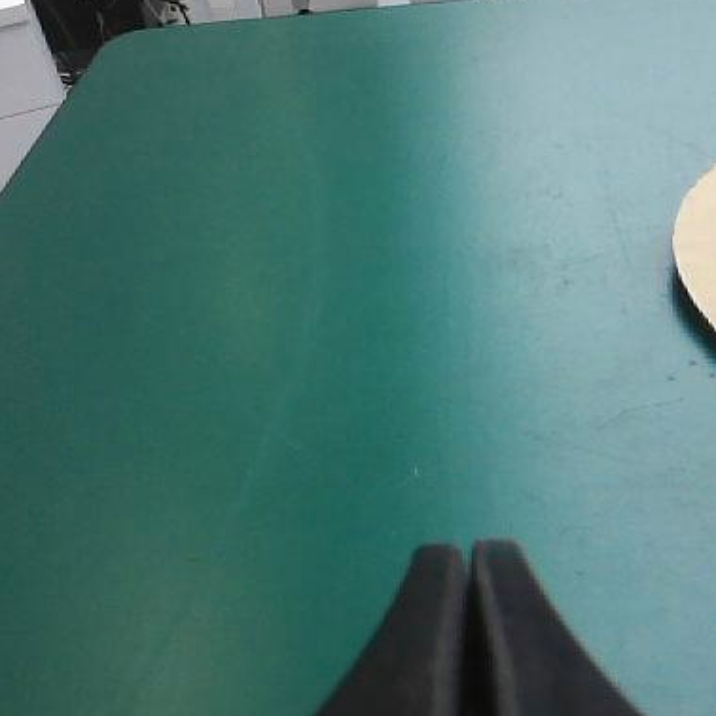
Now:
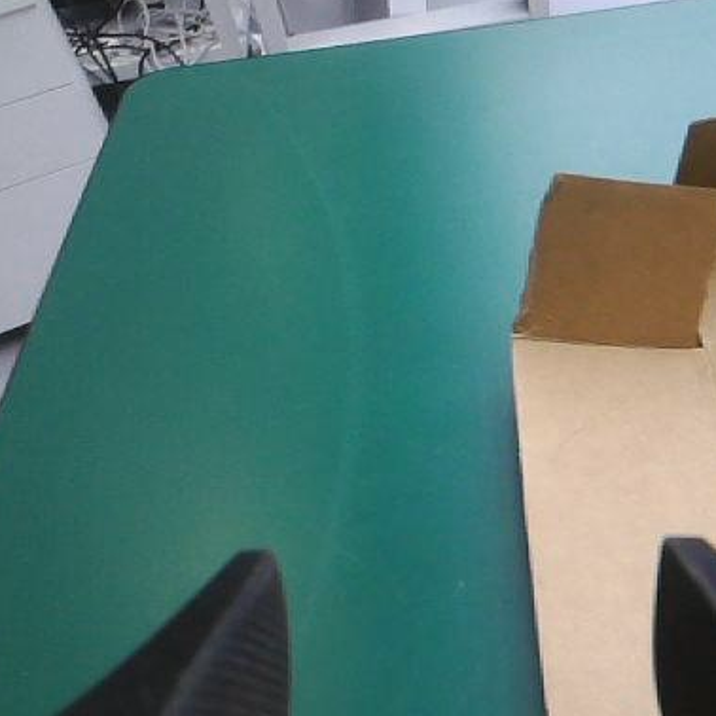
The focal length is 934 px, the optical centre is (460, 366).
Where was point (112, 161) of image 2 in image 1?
[80, 100]
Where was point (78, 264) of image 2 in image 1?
[31, 183]
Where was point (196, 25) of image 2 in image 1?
hidden
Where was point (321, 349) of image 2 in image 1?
[280, 259]
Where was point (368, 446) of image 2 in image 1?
[324, 344]
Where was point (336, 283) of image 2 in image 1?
[302, 203]
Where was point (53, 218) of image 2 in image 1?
hidden
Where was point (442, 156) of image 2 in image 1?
[422, 102]
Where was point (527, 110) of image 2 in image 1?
[511, 67]
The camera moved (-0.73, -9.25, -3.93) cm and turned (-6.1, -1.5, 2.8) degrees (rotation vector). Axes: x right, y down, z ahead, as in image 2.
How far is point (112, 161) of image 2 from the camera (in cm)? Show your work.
In image 1: (80, 100)
Lens distortion: small
With the camera's turn undone = (80, 100) rotated by (6.1, 1.5, -2.8) degrees = (80, 11)
Parallax in y = 11 − 161 = -150 px
Pixels from centre = 11 − 366 = -355 px
Depth = (focal length × move down − pixels from centre × move ahead) ÷ parallax = (934 × (-9.25) − (-355) × (-3.93)) ÷ (-150) = (-8639.5 − 1395.15) ÷ (-150) = -10034.65 ÷ (-150) = 66.9 cm
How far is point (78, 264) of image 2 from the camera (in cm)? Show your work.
In image 1: (31, 183)
Lens distortion: small
With the camera's turn undone = (31, 183) rotated by (6.1, 1.5, -2.8) degrees = (39, 101)
Parallax in y = 101 − 264 = -163 px
Pixels from centre = 101 − 366 = -265 px
Depth = (focal length × move down − pixels from centre × move ahead) ÷ parallax = (934 × (-9.25) − (-265) × (-3.93)) ÷ (-163) = (-8639.5 − 1041.45) ÷ (-163) = -9680.95 ÷ (-163) = 59.4 cm
